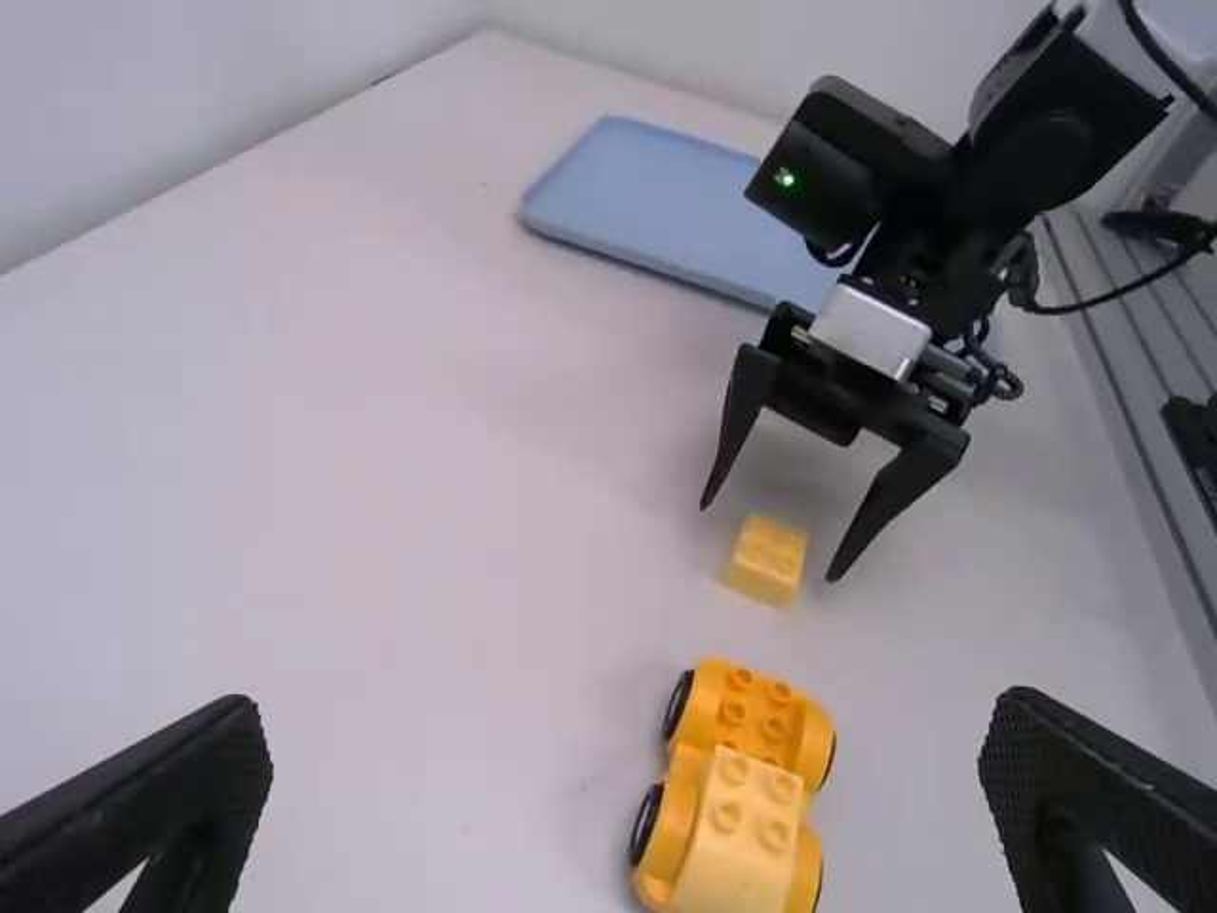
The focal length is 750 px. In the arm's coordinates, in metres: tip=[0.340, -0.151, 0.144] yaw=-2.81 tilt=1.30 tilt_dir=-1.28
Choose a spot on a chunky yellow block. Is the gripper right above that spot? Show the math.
Chunky yellow block: at (763, 569)
Where the gripper would land: below the image
Offset right in the image ≈ 0.090 m
Offset up in the image ≈ 0.174 m
Image right, in the arm's axes = (cos(yaw), sin(yaw)) = (cos(-2.81), sin(-2.81)) = (-0.946, -0.326)
Image up, in the arm's axes = (-sin(yaw), cos(yaw)) = (0.326, -0.946)
Move = offset right × image right + offset up × image up = 0.090 × (-0.946, -0.326) + 0.174 × (0.326, -0.946) = (-0.028, -0.194) m
Goal = tip + move = (0.340, -0.151) + (-0.028, -0.194) = (0.312, -0.345) m
Length of the move = √((-0.028)² + (-0.194)²) = 0.196 m
Lined up (within 0.02 m)? 0.196 ≥ 0.02, so no
